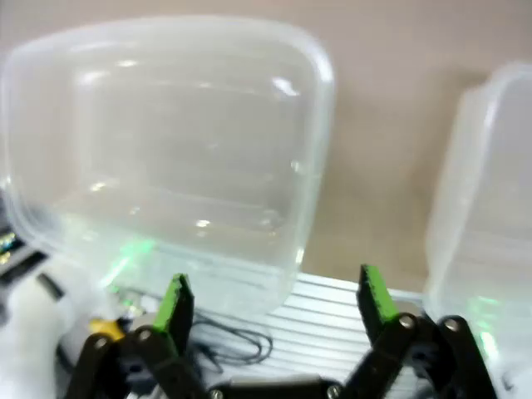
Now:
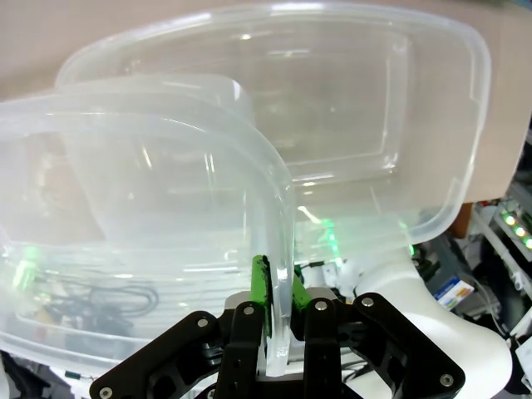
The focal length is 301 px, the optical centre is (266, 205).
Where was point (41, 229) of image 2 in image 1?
[237, 235]
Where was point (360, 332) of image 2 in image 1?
on the gripper
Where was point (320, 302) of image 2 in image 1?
on the gripper
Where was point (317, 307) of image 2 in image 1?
on the gripper
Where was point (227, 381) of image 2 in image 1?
on the gripper
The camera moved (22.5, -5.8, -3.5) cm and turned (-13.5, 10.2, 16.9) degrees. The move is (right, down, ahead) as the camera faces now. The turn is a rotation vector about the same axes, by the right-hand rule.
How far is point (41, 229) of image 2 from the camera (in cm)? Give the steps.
In image 1: (237, 235)
Lens distortion: too large to triangulate
Depth by eye ≈ 32.9 cm
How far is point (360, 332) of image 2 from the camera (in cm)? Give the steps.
In image 1: it moves with the camera, so can't triangulate
Depth by eye ≈ 10.3 cm
